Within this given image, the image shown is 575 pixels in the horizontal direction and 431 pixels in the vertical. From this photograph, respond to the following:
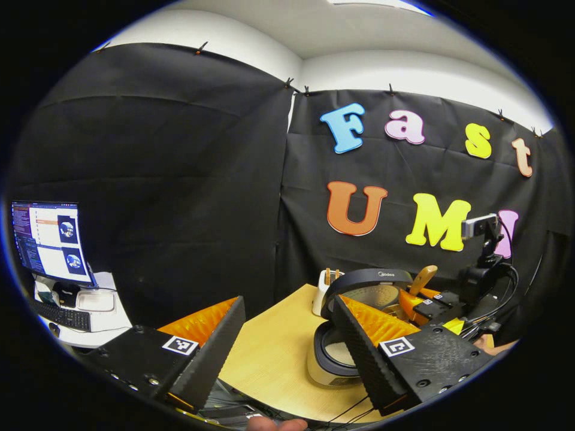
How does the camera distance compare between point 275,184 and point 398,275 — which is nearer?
point 398,275

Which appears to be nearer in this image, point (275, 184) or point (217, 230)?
point (217, 230)

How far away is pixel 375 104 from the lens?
2.654 feet

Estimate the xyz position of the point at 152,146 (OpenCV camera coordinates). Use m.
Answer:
(-0.503, -0.288, 0.536)

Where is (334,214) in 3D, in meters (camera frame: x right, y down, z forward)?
(0.240, -0.006, 0.957)

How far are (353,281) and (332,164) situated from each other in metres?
0.785

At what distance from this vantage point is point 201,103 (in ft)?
2.031

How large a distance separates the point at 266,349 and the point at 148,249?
589 millimetres

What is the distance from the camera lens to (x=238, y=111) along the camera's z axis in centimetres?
76.5

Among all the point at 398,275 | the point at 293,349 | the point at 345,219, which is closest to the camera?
the point at 398,275

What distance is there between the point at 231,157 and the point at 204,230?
0.387m

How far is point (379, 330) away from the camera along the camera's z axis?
0.276ft

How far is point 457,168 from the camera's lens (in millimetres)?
636

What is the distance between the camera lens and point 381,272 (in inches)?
12.66

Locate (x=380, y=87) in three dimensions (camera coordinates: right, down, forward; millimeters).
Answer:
(532, -873, 789)

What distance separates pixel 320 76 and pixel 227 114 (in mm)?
797

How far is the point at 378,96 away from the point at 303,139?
21.42 inches

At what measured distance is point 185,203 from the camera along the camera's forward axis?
0.696 metres

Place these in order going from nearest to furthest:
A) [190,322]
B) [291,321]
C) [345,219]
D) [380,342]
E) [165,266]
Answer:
1. [380,342]
2. [190,322]
3. [291,321]
4. [165,266]
5. [345,219]

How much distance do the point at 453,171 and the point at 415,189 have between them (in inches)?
9.60

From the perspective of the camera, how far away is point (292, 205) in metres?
1.045

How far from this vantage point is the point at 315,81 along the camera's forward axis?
98.5 cm

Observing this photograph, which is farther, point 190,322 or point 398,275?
point 398,275
